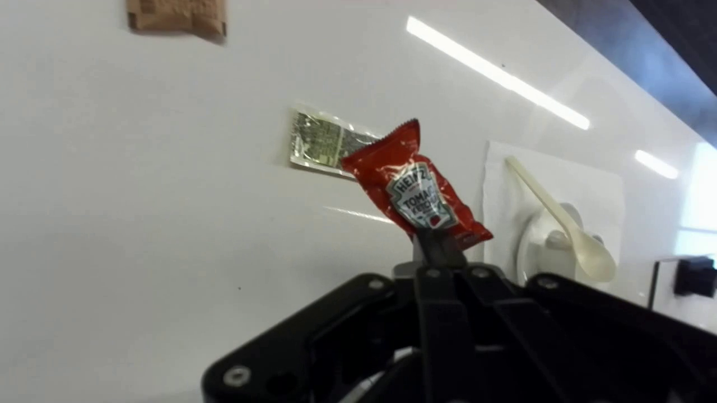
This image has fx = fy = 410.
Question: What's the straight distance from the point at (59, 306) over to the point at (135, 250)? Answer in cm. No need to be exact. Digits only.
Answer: 4

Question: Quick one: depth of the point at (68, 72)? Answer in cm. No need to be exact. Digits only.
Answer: 19

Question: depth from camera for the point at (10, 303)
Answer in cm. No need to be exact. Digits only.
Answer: 19

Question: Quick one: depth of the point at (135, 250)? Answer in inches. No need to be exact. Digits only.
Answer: 9

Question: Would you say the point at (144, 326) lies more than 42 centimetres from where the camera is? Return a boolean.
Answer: False

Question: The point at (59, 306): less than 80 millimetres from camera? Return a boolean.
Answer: False

